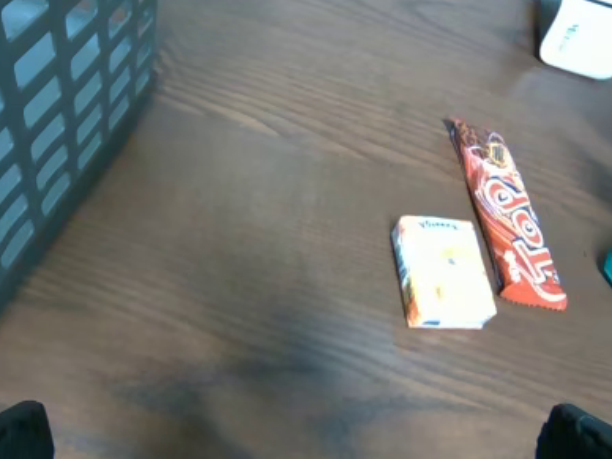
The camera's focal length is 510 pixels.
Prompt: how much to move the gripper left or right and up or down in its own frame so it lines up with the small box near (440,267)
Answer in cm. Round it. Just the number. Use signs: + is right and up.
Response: [+10, -8]

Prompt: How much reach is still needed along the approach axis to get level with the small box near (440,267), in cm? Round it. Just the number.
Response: 23

